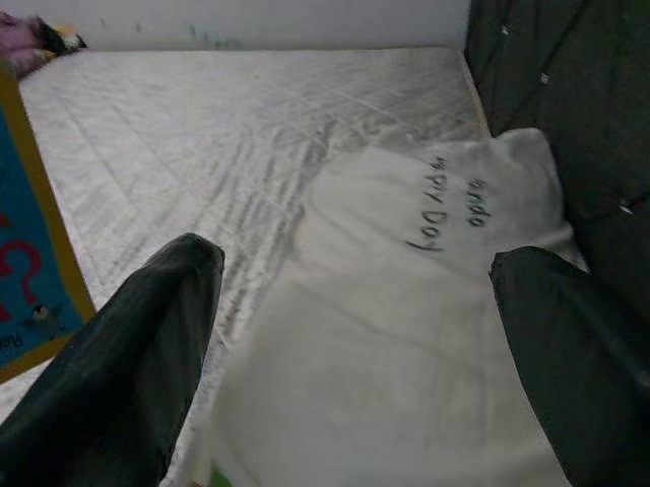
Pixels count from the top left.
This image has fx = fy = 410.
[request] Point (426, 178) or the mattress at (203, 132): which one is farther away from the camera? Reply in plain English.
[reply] The farther one is the mattress at (203, 132).
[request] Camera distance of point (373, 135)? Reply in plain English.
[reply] The depth is 0.852 meters.
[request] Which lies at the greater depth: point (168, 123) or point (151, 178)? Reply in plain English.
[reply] Point (168, 123), by depth.
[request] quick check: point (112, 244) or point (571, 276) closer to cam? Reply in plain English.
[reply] Pretty sure it's point (571, 276).
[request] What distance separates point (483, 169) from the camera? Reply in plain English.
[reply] About 0.458 meters from the camera.
